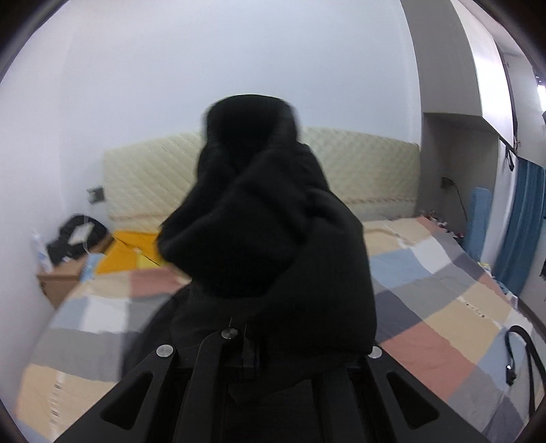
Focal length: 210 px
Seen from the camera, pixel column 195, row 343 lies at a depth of 8.0 centimeters.
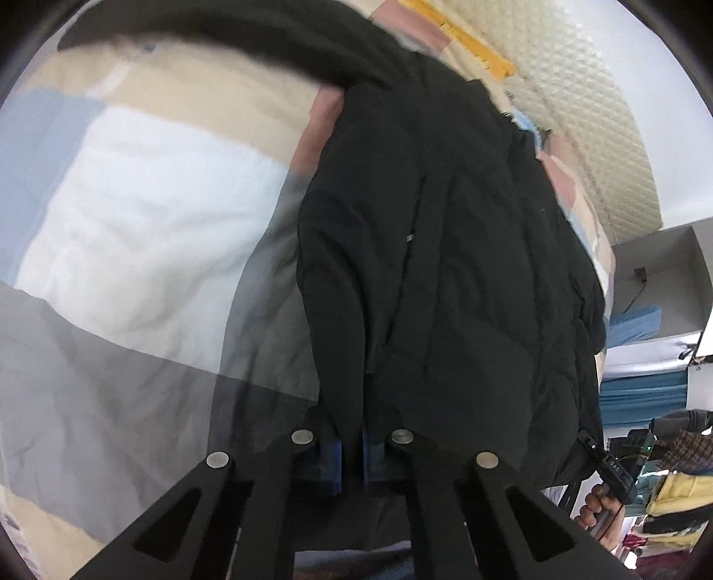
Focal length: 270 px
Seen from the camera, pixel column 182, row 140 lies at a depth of 14.9 centimeters.
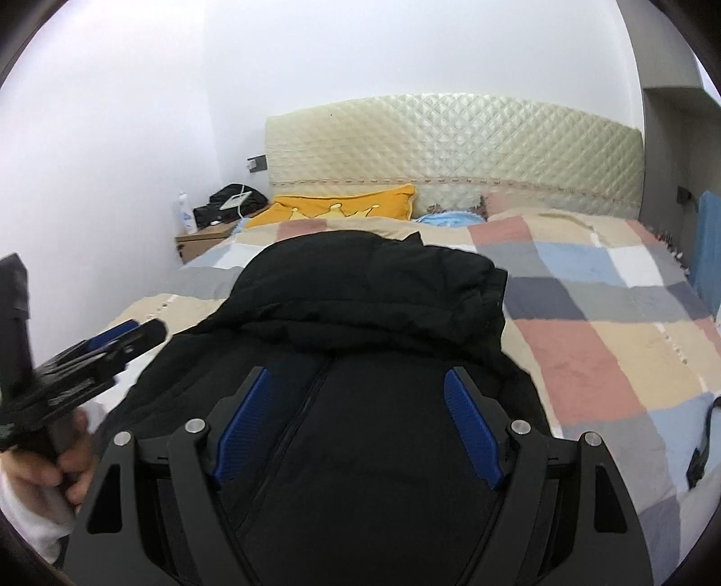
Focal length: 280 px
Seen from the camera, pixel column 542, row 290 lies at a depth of 52.1 centimeters.
